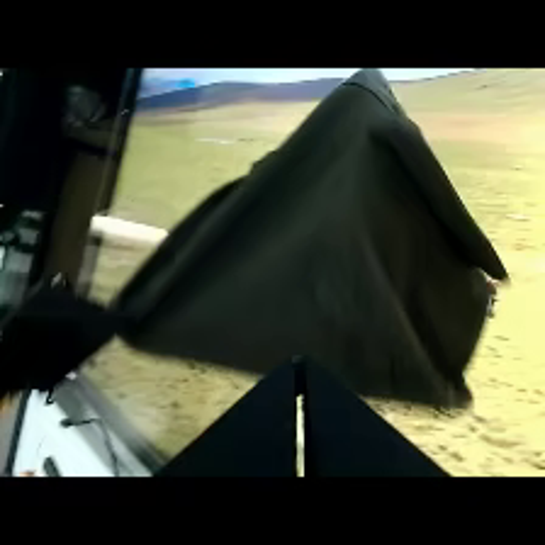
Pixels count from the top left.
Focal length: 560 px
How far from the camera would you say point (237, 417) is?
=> 123 mm
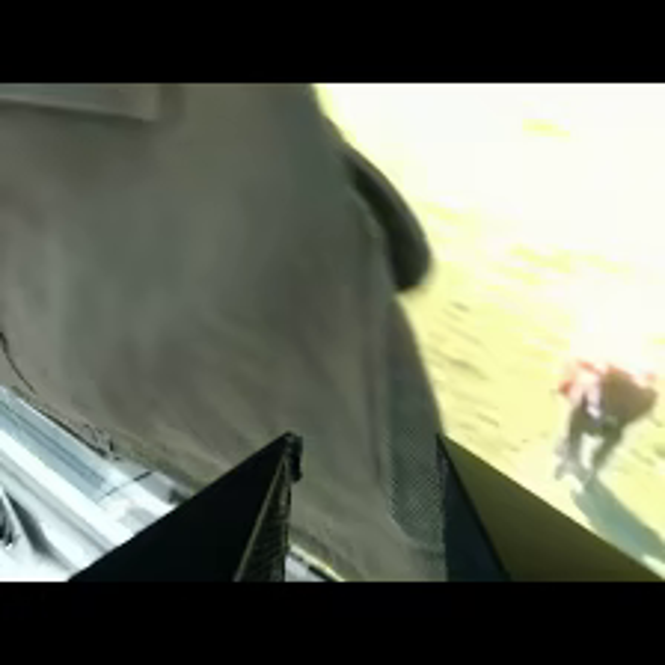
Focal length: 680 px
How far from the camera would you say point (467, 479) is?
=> 136 mm
